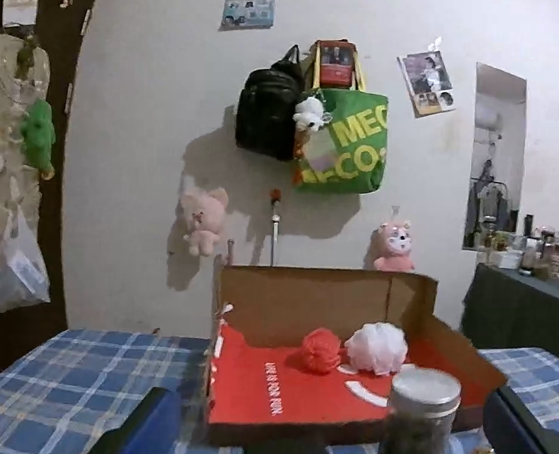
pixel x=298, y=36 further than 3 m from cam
No

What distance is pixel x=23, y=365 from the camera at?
44.0 cm

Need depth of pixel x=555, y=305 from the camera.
90.4 cm

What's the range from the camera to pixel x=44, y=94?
110.1 cm

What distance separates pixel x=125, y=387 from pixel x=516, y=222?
166.7 cm

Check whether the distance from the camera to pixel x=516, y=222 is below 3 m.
Yes

